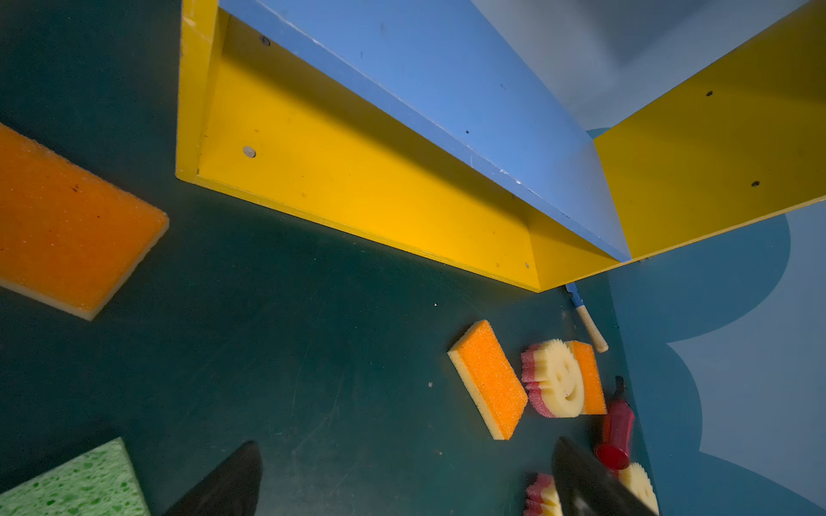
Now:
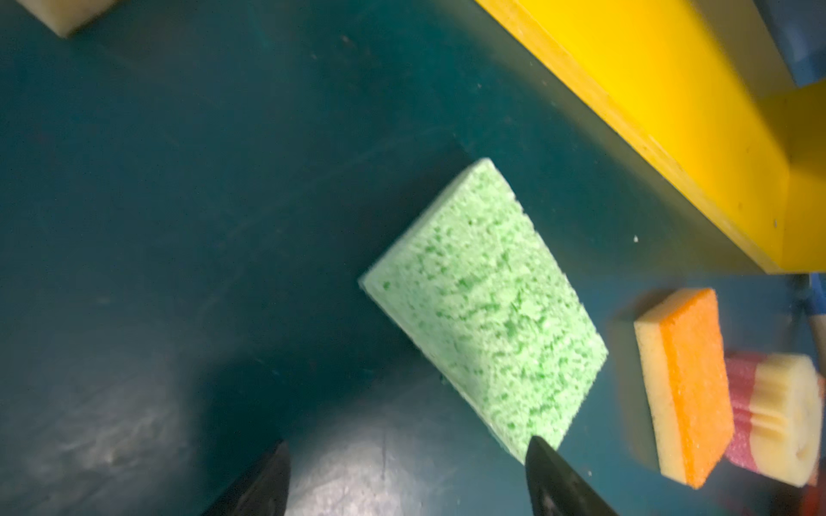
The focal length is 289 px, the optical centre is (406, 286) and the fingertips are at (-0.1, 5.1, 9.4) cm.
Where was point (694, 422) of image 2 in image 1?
[494, 400]
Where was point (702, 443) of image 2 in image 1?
[504, 411]
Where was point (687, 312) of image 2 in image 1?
[471, 338]
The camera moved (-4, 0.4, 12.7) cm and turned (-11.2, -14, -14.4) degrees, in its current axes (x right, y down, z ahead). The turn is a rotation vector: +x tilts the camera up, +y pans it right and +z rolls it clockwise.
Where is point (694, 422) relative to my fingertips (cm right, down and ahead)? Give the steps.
In image 1: (494, 400)
Lens distortion: small
Corrected for the turn = (494, 400) rotated by (11.2, 14, 14.4) degrees = (543, 374)
Disparity in x = 543 - 694 = -151 px
Pixels from centre = 543 - 406 = 137 px
Depth = (focal length * move right - pixels from centre * move ahead) / disparity = (289 * (-4) - 137 * 12.7) / (-151) = (-1156 - 1739.9) / (-151) = -2895.9 / (-151) = 19.2 cm
Right of the camera: about 19.2 cm
Down from the camera: about 8.3 cm
From the fingertips = (right, down, depth) - fingertips = (19.2, 8.3, 19.2) - (-0.1, 5.1, 9.4) = (19.3, 3.2, 9.8) cm
Between the fingers? no
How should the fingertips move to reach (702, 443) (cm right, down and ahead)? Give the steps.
In image 1: (504, 411)
Lens distortion: small
Corrected for the turn = (504, 411) rotated by (11.2, 14, 14.4) degrees = (550, 387)
Disparity in x = 550 - 702 = -152 px
Pixels from centre = 550 - 406 = 144 px
Depth = (focal length * move right - pixels from centre * move ahead) / disparity = (289 * (-4) - 144 * 12.7) / (-152) = (-1156 - 1828.8) / (-152) = -2984.8 / (-152) = 19.6 cm
Right of the camera: about 20.2 cm
Down from the camera: about 9.8 cm
From the fingertips = (right, down, depth) - fingertips = (20.2, 9.8, 19.6) - (-0.1, 5.1, 9.4) = (20.3, 4.7, 10.2) cm
Between the fingers? no
